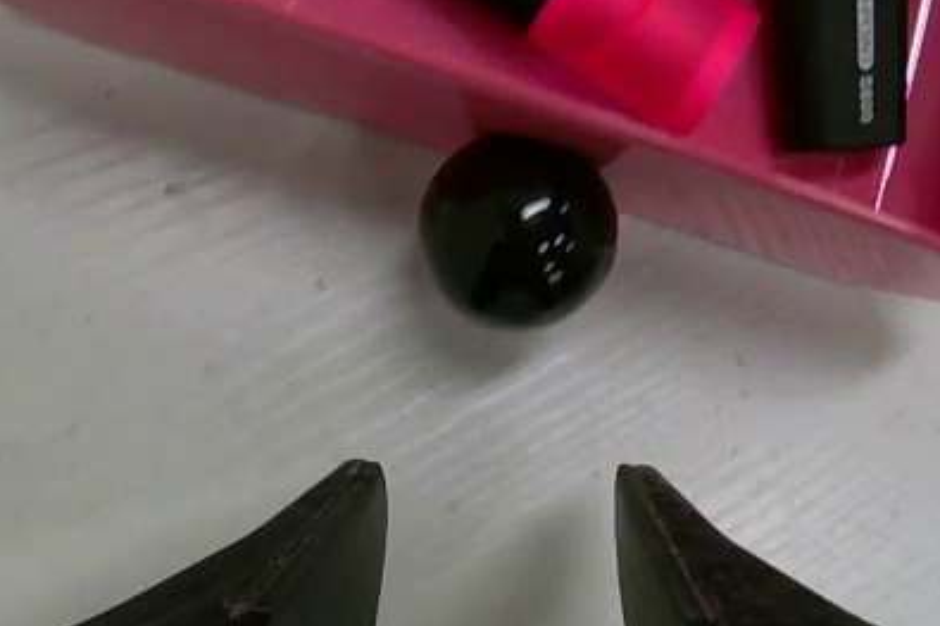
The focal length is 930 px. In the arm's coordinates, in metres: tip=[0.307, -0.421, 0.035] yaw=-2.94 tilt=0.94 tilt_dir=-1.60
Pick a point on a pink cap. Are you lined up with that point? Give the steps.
Pink cap: pixel (643, 15)
Where the gripper would land, going straight down: (474, 472)
Offset right in the image ~ 0.021 m
Offset up in the image ~ 0.073 m
Image right, in the arm's axes = (cos(yaw), sin(yaw)) = (cos(-2.94), sin(-2.94)) = (-0.980, -0.200)
Image up, in the arm's axes = (-sin(yaw), cos(yaw)) = (0.200, -0.980)
Move = offset right * image right + offset up * image up = 0.021 * (-0.980, -0.200) + 0.073 * (0.200, -0.980) = (-0.006, -0.076) m
Goal = tip + move = (0.307, -0.421) + (-0.006, -0.076) = (0.301, -0.497) m
Length of the move = sqrt((-0.006)**2 + (-0.076)**2) = 0.076 m
Lined up (within 0.02 m)? 0.076 >= 0.02, so no
